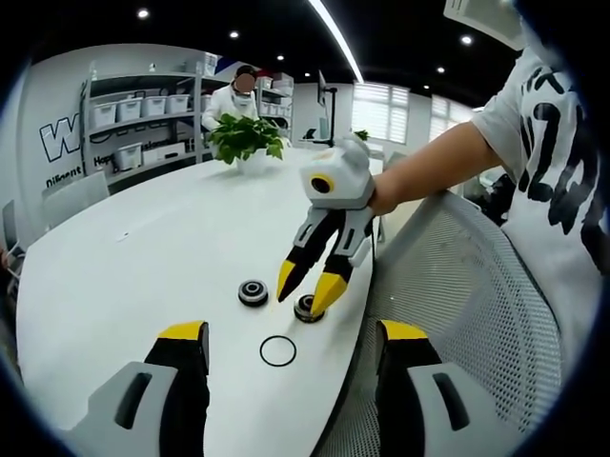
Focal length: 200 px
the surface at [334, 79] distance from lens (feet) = 14
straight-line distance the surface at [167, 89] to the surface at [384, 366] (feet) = 11
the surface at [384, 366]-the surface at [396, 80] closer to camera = surface at [384, 366]
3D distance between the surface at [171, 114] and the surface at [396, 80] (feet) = 17
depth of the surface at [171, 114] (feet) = 5
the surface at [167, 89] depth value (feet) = 6
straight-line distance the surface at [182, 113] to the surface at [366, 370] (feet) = 9
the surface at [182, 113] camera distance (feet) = 6
